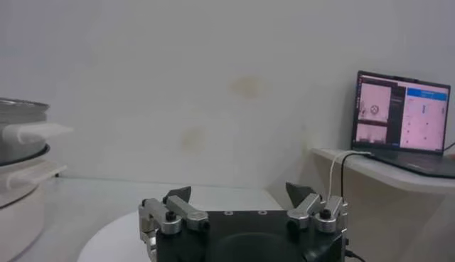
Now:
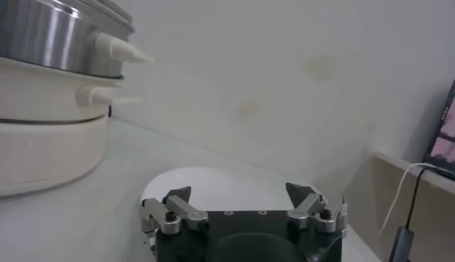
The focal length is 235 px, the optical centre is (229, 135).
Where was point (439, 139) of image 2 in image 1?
[358, 125]
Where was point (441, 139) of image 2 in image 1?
[360, 124]
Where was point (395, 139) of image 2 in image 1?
[326, 133]
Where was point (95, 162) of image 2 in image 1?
[35, 234]
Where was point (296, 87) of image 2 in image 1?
[228, 108]
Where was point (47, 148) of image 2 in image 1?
out of view
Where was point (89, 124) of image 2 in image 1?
[16, 204]
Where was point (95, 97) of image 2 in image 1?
[13, 181]
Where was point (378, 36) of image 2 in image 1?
[287, 50]
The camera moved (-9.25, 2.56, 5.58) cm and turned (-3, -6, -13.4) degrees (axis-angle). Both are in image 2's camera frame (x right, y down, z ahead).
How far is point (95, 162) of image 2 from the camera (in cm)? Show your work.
In image 1: (35, 234)
Lens distortion: small
With the camera's turn undone = (35, 234) rotated by (3, 6, 13.4) degrees = (61, 173)
Parallax in x = 61 - 95 = -34 px
Pixels from centre = 61 - 229 = -168 px
Depth = (focal length · move right - pixels from centre · move ahead) / parallax = (235 · (-9.25) - (-168) · 5.58) / (-34) = (-2173.75 - (-937.44)) / (-34) = -1236.31 / (-34) = 36.4 cm
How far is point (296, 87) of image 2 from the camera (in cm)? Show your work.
In image 1: (228, 108)
Lens distortion: small
With the camera's turn undone = (228, 108) rotated by (3, 6, 13.4) degrees = (260, 99)
Parallax in x = 260 - 296 = -36 px
Pixels from centre = 260 - 229 = 31 px
Depth = (focal length · move right - pixels from centre · move ahead) / parallax = (235 · (-9.25) - 31 · 5.58) / (-36) = (-2173.75 - 172.98) / (-36) = -2346.73 / (-36) = 65.2 cm
